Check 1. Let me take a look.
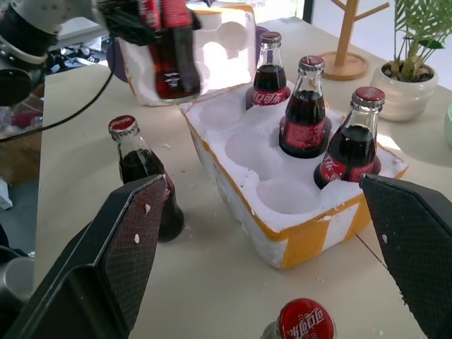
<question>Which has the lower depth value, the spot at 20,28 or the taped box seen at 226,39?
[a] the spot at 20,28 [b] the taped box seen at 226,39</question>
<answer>a</answer>
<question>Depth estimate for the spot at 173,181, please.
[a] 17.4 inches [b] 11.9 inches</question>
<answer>a</answer>
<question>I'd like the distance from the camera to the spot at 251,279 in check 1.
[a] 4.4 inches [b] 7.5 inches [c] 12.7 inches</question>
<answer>c</answer>
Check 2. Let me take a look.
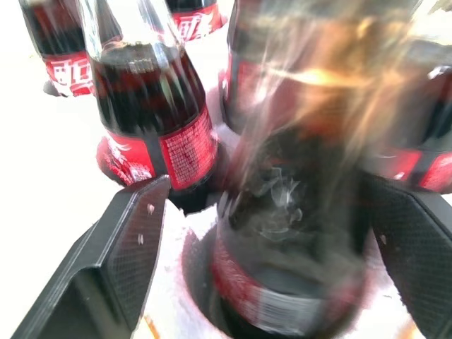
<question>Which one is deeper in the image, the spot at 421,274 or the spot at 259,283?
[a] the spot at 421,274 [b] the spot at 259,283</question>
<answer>b</answer>
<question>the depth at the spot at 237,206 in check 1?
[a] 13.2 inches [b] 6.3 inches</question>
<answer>a</answer>
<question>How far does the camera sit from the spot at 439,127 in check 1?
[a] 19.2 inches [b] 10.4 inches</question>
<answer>a</answer>
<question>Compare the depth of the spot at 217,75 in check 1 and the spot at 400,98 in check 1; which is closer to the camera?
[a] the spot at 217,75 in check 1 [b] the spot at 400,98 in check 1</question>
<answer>b</answer>
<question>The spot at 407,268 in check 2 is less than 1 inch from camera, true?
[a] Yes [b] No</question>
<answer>b</answer>
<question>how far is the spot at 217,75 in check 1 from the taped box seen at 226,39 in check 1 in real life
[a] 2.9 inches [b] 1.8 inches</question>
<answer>a</answer>
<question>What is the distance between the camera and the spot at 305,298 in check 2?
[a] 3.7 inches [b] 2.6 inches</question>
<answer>a</answer>
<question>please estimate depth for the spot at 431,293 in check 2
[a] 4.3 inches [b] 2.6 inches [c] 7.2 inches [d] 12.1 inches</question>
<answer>b</answer>
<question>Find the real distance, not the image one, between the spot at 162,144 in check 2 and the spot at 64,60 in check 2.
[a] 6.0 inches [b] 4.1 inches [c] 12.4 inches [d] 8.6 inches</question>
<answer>b</answer>
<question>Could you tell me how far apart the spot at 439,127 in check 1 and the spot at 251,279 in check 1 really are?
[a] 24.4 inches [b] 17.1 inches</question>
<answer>b</answer>
